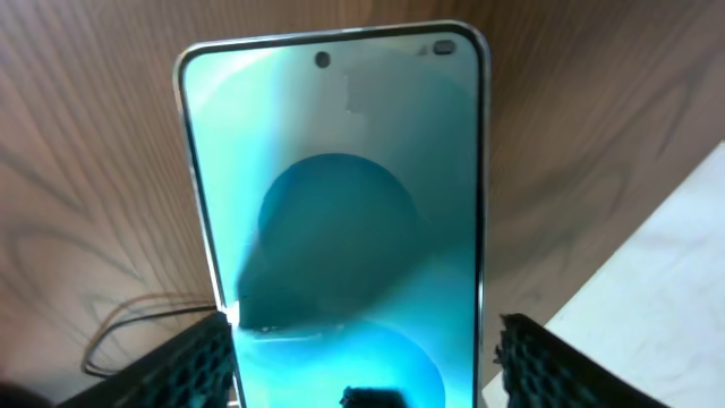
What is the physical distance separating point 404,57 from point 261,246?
2.13 inches

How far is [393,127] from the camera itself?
0.078m

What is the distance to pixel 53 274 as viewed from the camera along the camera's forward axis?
0.278m

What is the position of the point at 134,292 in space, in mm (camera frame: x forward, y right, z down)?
(316, -200, 76)

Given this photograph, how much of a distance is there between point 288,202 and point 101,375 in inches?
18.95

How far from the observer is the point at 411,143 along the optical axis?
0.259 feet

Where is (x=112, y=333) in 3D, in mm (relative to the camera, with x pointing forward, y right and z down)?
(358, -248, 126)

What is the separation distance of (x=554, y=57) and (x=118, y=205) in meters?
0.297

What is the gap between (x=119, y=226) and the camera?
255 millimetres

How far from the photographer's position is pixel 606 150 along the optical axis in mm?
310

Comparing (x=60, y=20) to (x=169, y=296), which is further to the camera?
(x=169, y=296)

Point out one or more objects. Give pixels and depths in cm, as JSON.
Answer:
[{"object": "phone", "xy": [340, 192], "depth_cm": 8.3}]

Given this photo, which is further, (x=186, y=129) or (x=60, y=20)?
(x=60, y=20)

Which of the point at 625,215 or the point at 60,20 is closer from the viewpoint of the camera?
the point at 60,20

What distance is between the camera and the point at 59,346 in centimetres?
35.3

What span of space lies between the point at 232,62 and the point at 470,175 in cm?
5.7

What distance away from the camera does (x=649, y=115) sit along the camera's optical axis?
28.7 cm

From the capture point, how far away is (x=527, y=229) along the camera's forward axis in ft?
1.242
